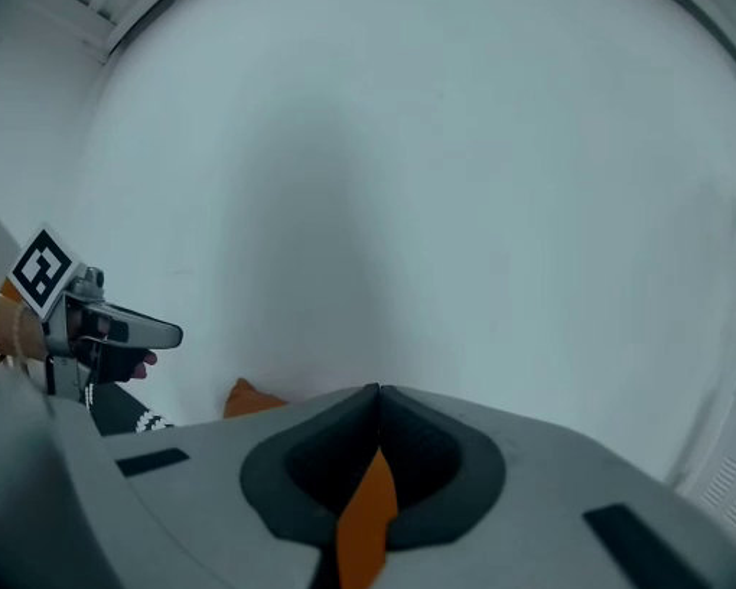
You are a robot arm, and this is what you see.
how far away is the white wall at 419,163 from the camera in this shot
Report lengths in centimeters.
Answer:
28.1 cm.
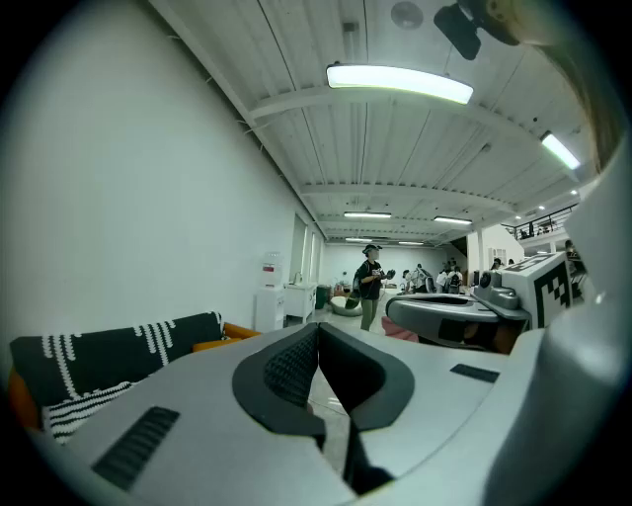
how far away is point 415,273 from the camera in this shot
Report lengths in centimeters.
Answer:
317.2 cm.
